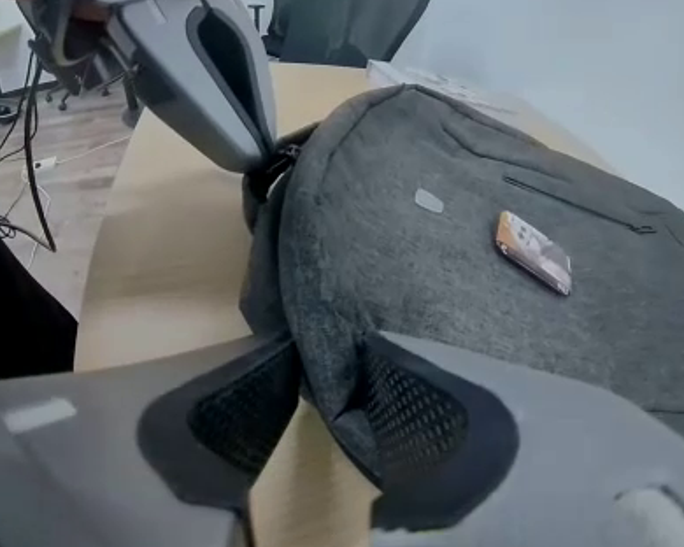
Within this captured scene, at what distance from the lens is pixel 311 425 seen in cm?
12.3

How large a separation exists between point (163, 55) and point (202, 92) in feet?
0.08

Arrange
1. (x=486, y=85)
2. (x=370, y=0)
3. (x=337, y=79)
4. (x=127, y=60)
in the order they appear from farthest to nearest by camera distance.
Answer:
(x=486, y=85) → (x=370, y=0) → (x=337, y=79) → (x=127, y=60)

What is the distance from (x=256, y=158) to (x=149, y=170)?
5.64 inches

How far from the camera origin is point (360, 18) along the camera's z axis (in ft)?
1.90

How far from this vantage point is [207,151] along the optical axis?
117 millimetres

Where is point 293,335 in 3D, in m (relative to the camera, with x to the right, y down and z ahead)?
(-0.019, 0.026, 0.110)

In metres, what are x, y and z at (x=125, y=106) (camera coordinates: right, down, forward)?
(-1.604, -1.127, 1.322)

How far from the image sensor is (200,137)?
4.23 inches

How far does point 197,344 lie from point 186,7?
16.8 cm

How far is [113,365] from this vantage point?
0.11m

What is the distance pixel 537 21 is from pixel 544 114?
0.982ft

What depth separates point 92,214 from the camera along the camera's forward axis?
85.5 centimetres

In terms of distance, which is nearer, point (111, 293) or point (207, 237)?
point (111, 293)

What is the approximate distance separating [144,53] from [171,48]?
1.2cm

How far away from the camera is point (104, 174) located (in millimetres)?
972

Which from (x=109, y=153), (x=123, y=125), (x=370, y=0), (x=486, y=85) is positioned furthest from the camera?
(x=123, y=125)

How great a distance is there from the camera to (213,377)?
74 millimetres

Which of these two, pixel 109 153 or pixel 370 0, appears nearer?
pixel 370 0

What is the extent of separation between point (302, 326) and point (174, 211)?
14.0cm

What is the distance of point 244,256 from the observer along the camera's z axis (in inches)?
6.41

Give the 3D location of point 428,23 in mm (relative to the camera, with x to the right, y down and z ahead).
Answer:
(406, -1062, 801)
